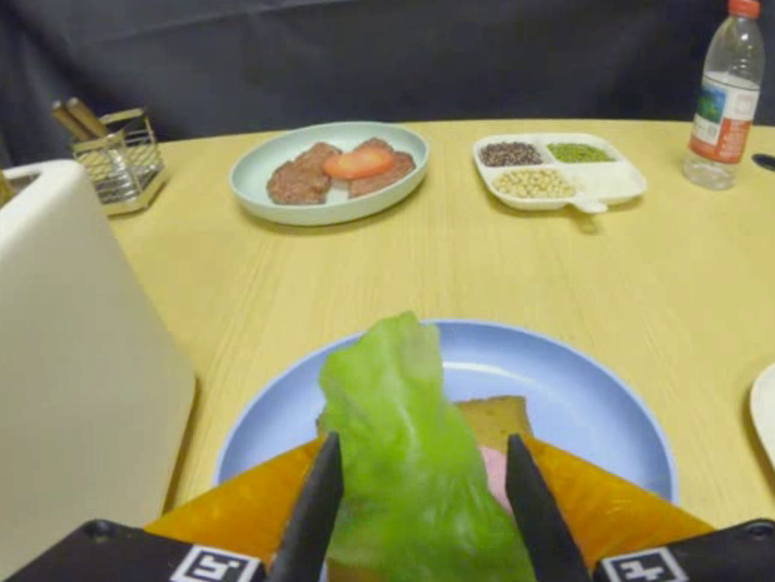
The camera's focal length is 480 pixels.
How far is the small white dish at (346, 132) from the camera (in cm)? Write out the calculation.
Real size ≈ 20.9 cm
Edge pixels: (232, 188), (428, 158)
Apparent size = √((428 - 232)² + (188 - 158)²) = 198 px
Distance = focal length × real size / apparent size = 480 × 20.9 / 198 = 50.7 cm
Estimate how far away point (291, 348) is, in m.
0.28
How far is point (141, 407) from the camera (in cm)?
18.1
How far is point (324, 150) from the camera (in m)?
0.52
